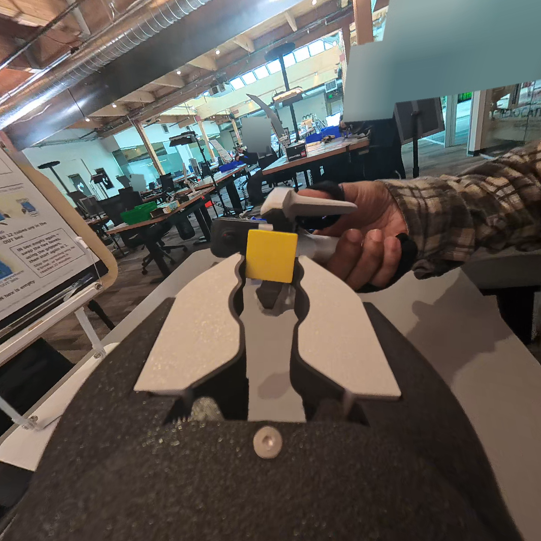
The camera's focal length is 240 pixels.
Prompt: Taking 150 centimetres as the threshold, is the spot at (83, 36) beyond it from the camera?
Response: Yep.

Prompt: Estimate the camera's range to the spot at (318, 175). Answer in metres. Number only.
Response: 1.850

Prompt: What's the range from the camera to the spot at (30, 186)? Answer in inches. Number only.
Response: 15.2

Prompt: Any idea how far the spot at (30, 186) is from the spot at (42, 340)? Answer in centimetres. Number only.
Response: 95.4

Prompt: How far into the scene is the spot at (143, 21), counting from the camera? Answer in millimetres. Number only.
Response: 3098

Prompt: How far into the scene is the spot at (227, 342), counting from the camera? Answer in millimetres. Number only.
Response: 75

